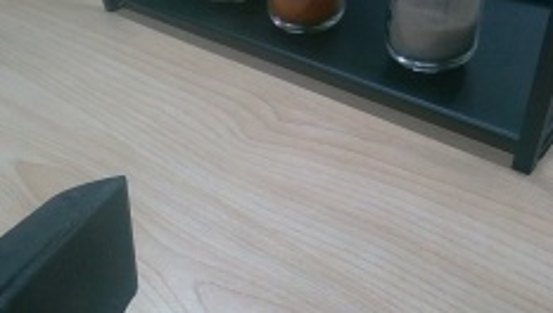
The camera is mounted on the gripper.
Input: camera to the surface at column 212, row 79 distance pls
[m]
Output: About 0.426 m.
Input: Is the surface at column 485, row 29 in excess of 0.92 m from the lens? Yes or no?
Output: No.
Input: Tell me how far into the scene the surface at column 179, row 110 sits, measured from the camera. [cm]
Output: About 39.6 cm.
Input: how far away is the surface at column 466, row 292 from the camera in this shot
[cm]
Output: About 24.8 cm.
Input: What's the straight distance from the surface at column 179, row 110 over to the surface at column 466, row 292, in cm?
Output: About 24.5 cm.
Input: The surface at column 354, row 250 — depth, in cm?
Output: About 27.7 cm.
